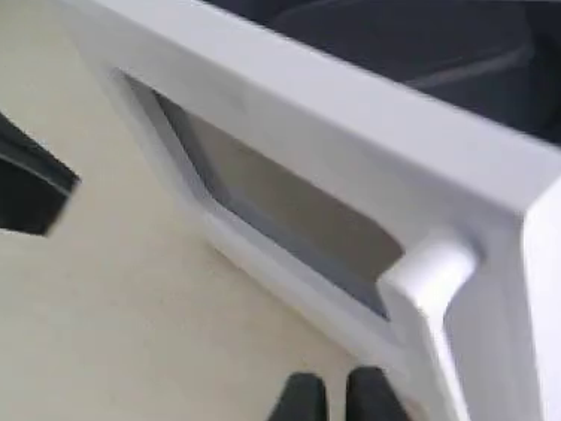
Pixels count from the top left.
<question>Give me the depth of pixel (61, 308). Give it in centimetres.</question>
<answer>61.0 cm from the camera.</answer>
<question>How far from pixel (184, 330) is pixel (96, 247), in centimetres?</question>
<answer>It's about 14.3 cm.</answer>
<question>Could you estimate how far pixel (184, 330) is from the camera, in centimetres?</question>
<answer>55.2 cm or so.</answer>
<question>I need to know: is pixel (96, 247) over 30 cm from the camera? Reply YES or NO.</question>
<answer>YES</answer>
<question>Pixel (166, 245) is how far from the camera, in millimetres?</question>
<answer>About 621 mm from the camera.</answer>
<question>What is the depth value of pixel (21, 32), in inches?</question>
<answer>Its depth is about 38.7 in.</answer>
